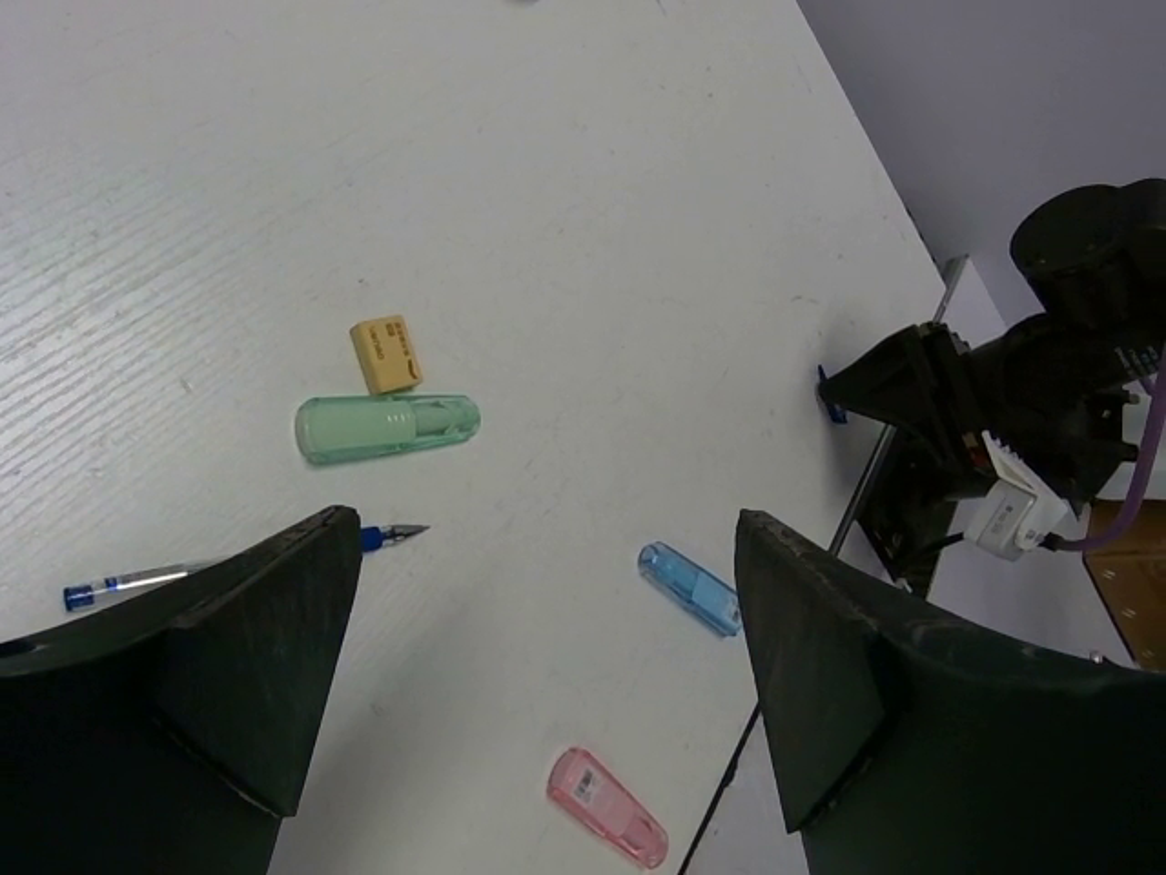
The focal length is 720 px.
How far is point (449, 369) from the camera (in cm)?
34.8
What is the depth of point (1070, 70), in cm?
60.1
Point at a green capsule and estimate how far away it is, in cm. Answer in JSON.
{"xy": [387, 429], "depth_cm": 31.1}
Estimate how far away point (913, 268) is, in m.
0.68
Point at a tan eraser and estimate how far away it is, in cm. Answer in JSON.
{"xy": [387, 356], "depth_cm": 31.6}
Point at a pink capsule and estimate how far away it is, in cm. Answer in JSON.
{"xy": [605, 806], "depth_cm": 35.1}
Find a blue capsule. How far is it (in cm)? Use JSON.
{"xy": [691, 587], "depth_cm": 41.2}
